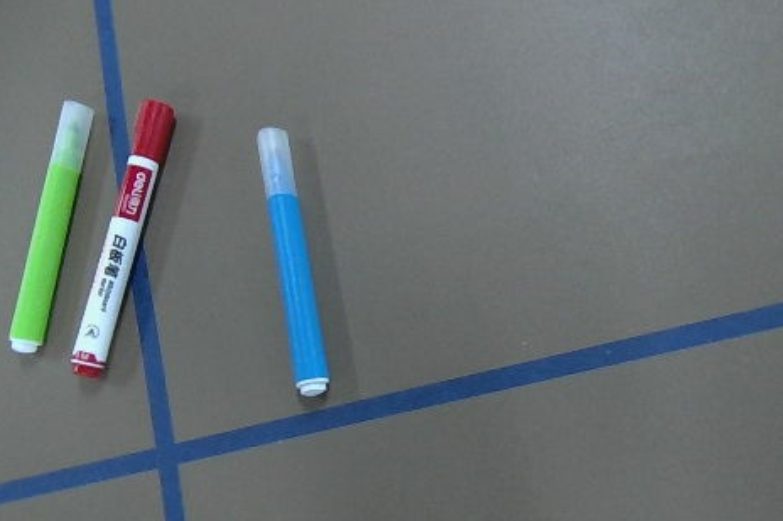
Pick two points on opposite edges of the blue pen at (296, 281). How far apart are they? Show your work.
True size ≈ 13.4 cm
Edges: (272, 129), (315, 395)
Apparent size = √((315 − 272)² + (395 − 129)²) = 269 px
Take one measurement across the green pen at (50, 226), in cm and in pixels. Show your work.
True size ≈ 13.4 cm
Edges: (23, 353), (78, 103)
Apparent size = √((78 − 23)² + (353 − 103)²) = 256 px
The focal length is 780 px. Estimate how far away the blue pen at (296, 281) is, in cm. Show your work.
Distance = focal length × true size ÷ apparent size = 780 × 13.4 ÷ 269 = 38.9 cm
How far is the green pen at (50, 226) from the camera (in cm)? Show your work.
Distance = focal length × true size ÷ apparent size = 780 × 13.4 ÷ 256 = 40.8 cm
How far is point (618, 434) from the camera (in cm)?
33.7
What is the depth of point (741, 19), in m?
0.36
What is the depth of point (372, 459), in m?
0.36
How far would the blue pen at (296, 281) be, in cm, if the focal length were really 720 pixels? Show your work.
Distance = focal length × true size ÷ apparent size = 720 × 13.4 ÷ 269 = 35.9 cm
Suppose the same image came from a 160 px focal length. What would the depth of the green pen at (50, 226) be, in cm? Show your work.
Distance = focal length × true size ÷ apparent size = 160 × 13.4 ÷ 256 = 8.4 cm
